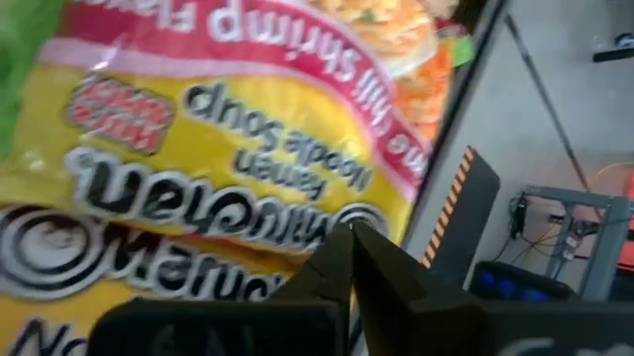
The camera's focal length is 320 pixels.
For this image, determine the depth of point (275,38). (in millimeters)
about 71 mm
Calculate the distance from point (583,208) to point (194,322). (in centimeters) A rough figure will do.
about 265 cm
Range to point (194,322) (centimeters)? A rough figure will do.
about 4 cm
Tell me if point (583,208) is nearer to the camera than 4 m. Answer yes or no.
yes
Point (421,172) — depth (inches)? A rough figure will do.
about 4 in
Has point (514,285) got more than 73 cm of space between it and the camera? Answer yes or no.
yes
